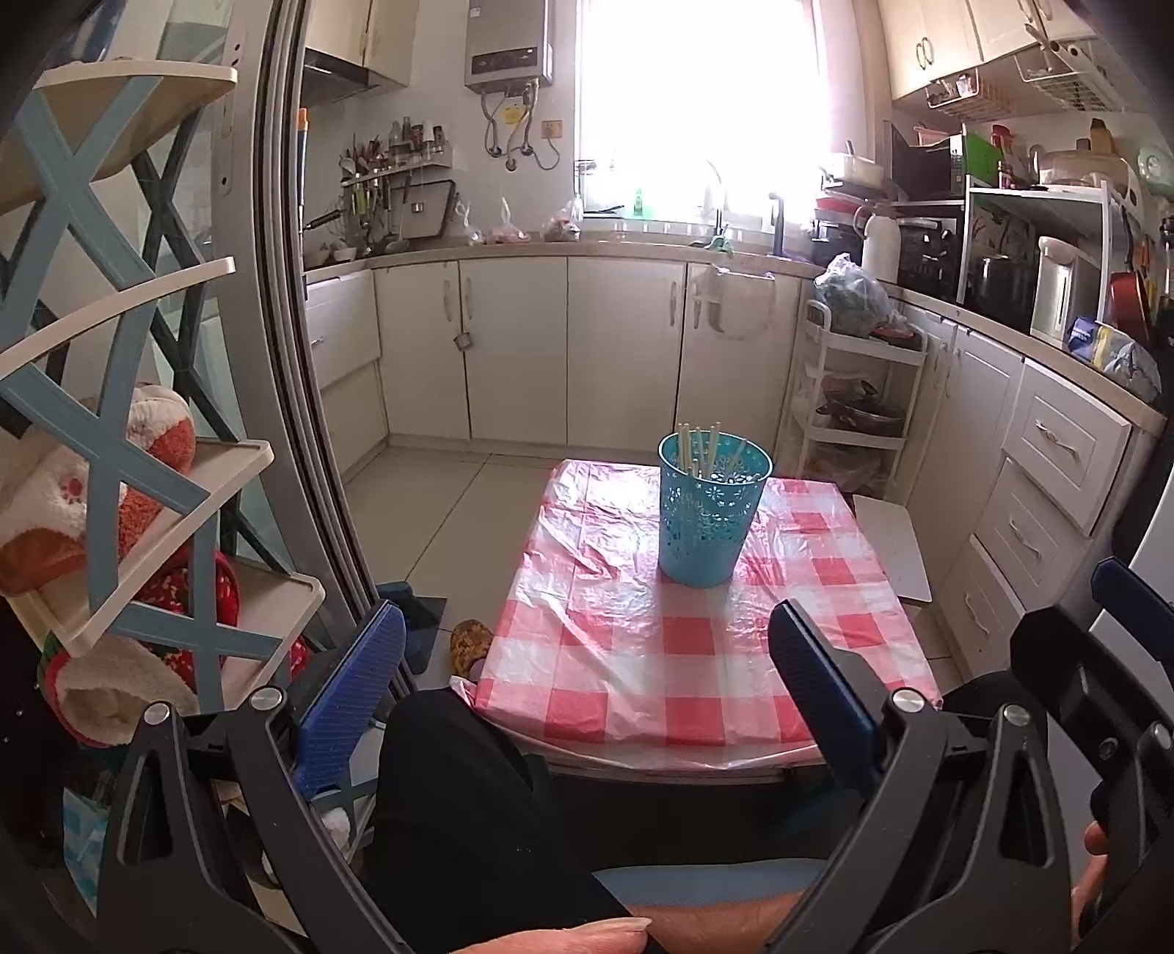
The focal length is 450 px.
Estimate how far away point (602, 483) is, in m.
0.737
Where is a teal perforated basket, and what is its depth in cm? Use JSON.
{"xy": [706, 518], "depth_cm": 47.2}
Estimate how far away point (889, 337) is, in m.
1.004
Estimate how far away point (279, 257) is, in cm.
34.0
